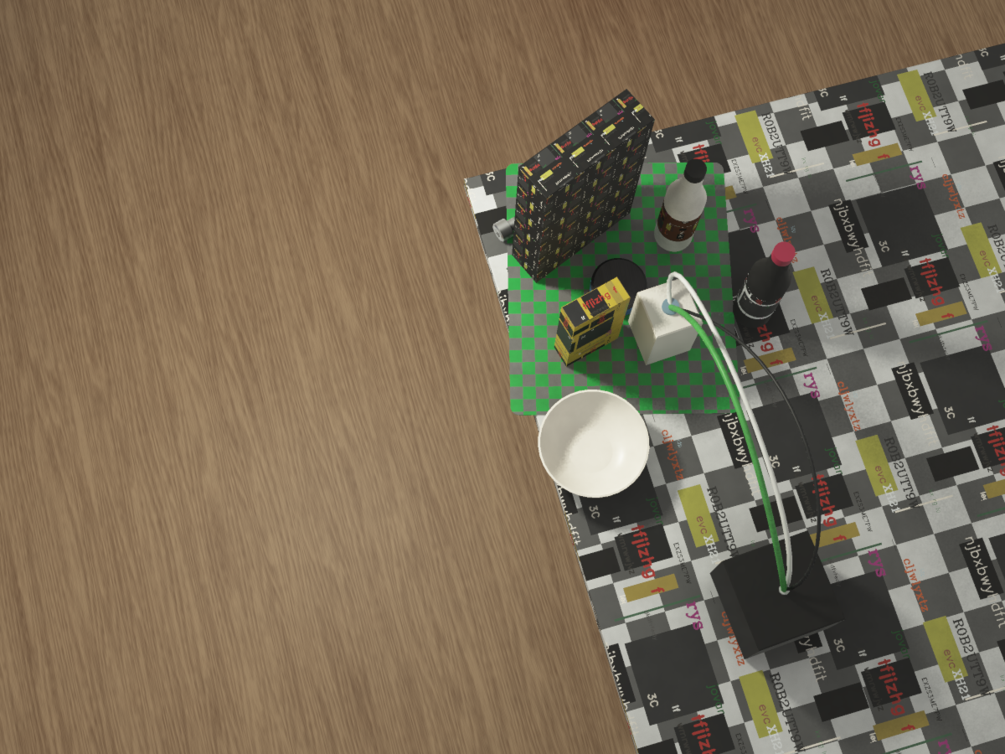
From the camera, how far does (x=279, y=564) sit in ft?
9.555

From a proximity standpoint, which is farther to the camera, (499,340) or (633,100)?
(499,340)

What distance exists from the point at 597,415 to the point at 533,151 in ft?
4.192

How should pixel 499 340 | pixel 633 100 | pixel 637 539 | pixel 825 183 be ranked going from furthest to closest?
pixel 499 340 → pixel 825 183 → pixel 637 539 → pixel 633 100

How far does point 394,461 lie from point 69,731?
0.851 m

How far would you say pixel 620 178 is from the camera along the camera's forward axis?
2.000 meters

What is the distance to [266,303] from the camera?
3084 millimetres

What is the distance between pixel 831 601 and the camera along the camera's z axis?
1.899 metres

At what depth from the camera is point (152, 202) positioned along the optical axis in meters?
3.150

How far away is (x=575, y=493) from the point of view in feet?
6.540

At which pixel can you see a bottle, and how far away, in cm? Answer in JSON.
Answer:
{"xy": [682, 208], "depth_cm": 202.3}

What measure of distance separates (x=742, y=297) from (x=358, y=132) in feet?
4.621

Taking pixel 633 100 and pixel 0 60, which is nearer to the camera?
pixel 633 100

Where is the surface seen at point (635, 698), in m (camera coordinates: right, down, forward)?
(0.187, 0.452, 1.962)

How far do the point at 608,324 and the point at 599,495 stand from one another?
24.7 centimetres

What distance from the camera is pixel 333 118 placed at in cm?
322.3

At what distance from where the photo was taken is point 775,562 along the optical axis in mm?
1914

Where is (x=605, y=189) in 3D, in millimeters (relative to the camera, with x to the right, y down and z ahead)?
(148, -268, 1996)
